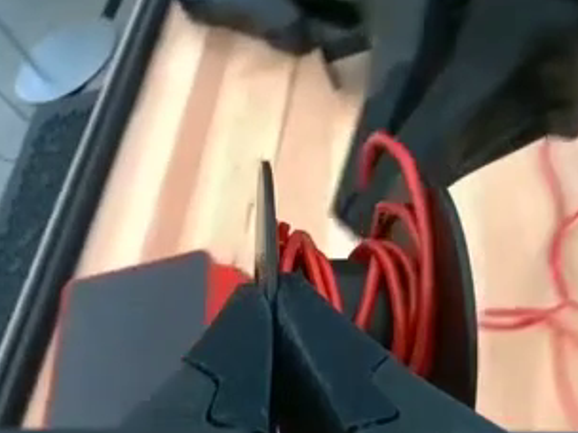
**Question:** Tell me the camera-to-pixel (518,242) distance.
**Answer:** Approx. 34.2 centimeters.

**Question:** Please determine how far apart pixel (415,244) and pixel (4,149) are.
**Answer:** Approx. 191.0 centimeters.

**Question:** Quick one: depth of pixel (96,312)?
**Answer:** Approx. 33.4 centimeters.

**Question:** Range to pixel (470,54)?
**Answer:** Approx. 18.0 centimeters.

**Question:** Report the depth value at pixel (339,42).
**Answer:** Approx. 41.7 centimeters.

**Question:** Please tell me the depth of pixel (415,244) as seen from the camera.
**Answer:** Approx. 13.2 centimeters.

